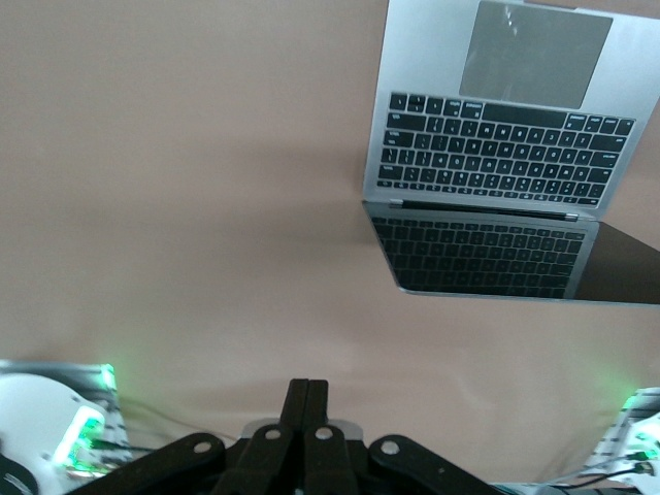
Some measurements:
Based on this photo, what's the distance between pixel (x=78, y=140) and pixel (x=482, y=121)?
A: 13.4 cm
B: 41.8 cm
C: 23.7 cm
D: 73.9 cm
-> B
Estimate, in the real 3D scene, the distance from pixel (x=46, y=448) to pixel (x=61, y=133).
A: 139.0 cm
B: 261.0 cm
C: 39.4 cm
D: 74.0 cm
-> C
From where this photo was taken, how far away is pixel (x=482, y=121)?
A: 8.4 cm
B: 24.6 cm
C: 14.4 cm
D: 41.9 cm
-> D
